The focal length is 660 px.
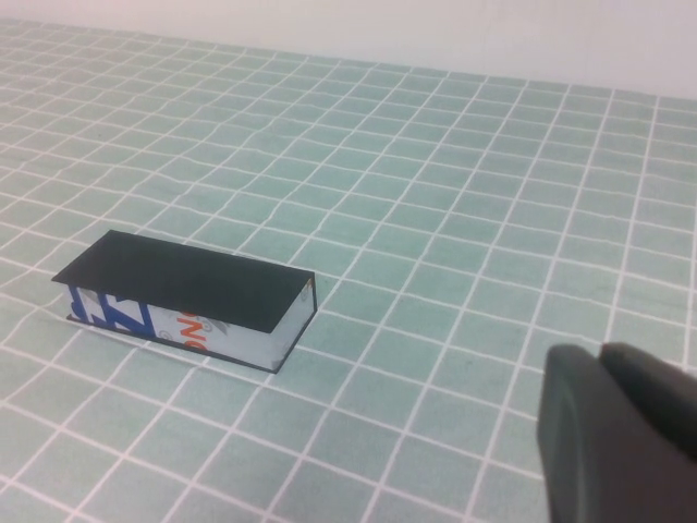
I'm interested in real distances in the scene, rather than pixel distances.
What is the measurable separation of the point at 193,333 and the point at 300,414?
92 millimetres

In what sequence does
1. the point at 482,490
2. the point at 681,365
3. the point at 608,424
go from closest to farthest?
the point at 608,424 < the point at 482,490 < the point at 681,365

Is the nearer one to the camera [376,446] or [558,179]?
[376,446]

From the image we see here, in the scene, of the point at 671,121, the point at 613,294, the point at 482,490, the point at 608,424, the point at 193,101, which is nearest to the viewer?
the point at 608,424

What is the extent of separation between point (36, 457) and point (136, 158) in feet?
1.300

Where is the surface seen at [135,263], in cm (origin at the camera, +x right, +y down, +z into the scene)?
(-15.0, -0.9, 47.3)

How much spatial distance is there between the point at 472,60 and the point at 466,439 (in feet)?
1.933

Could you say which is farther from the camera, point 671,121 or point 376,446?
point 671,121

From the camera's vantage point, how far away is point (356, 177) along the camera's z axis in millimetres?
662

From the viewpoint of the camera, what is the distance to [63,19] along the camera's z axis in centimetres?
108.5

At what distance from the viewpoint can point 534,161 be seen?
0.669m

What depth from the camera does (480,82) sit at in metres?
0.840

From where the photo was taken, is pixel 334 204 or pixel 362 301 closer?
pixel 362 301

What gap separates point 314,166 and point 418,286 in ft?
0.741

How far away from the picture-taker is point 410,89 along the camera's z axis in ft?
2.731

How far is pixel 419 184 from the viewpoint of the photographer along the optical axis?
64.4 cm

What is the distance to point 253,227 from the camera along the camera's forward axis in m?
0.596

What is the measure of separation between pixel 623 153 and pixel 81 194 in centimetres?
54.4

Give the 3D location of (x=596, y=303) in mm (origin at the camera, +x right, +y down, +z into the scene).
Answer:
(185, 21, 491)

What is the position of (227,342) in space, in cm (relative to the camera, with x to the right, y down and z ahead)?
(-7.9, 4.4, 43.8)

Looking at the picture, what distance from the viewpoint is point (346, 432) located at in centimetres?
40.4

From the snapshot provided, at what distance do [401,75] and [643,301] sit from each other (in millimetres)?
494

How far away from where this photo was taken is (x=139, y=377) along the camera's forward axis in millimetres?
449
